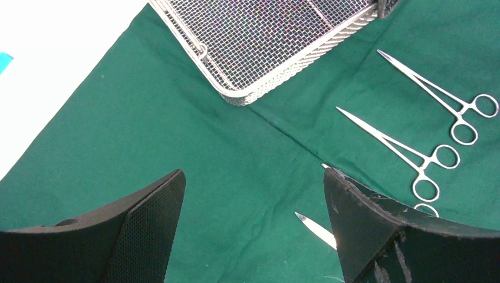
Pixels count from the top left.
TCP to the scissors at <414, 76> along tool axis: 19 cm
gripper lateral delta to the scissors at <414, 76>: right 21 cm
